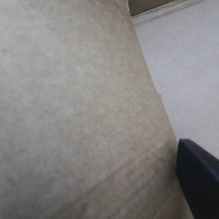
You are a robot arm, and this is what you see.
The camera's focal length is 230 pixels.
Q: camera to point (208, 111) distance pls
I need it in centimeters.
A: Close to 16.1 cm.
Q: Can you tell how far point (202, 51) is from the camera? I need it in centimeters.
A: 16.0 cm.
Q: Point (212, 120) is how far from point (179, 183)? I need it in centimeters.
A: Straight line: 6.3 cm.
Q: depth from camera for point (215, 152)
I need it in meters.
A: It's about 0.161 m away.
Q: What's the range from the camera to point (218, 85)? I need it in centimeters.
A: The camera is 15.9 cm from point (218, 85).
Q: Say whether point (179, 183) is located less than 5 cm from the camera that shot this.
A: no
